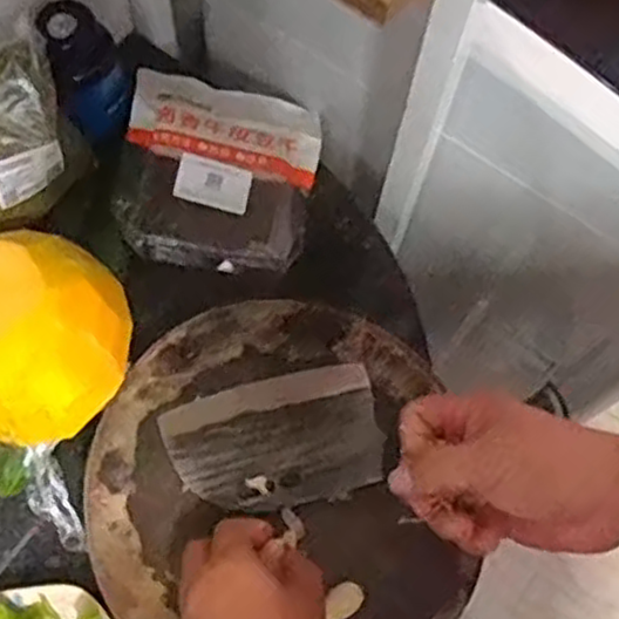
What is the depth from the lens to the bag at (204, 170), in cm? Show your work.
Edges: (120, 157), (307, 194)
True size across the line of sight ~ 16.5 cm
Size in the image = sqrt((307 - 120)**2 + (194 - 157)**2) = 191 px
Focal length ~ 830 px
Depth = focal length * true size / size in the image = 830 * 16.5 / 191 = 71.7 cm
